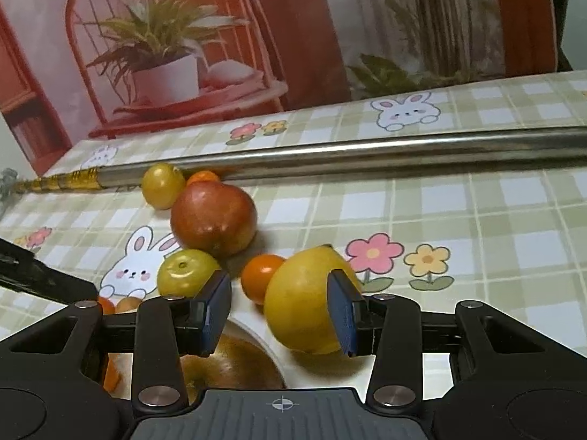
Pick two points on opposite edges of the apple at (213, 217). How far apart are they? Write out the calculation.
Physical size ≈ 6.7 cm
Opposite edges: (173, 205), (255, 231)
Apparent size = √((255 - 173)² + (231 - 205)²) = 86 px
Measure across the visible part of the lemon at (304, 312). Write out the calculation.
Physical size ≈ 6.1 cm
Opposite edges: (292, 349), (328, 246)
Apparent size = √((328 - 292)² + (349 - 246)²) = 109 px
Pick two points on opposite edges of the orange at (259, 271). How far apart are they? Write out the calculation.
Physical size ≈ 3.2 cm
Opposite edges: (247, 296), (269, 253)
Apparent size = √((269 - 247)² + (296 - 253)²) = 48 px
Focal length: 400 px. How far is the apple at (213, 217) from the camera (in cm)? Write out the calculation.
Distance from the camera = focal length · physical size / apparent size = 400 · 6.7 / 86 = 31.2 cm
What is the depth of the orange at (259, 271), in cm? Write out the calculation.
Distance from the camera = focal length · physical size / apparent size = 400 · 3.2 / 48 = 26.7 cm
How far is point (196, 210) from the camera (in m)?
0.294
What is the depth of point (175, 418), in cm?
5.0
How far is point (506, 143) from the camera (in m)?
0.288
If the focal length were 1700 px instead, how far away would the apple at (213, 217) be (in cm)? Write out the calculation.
Distance from the camera = focal length · physical size / apparent size = 1700 · 6.7 / 86 = 132.4 cm
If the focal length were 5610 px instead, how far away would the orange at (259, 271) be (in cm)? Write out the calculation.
Distance from the camera = focal length · physical size / apparent size = 5610 · 3.2 / 48 = 374.0 cm
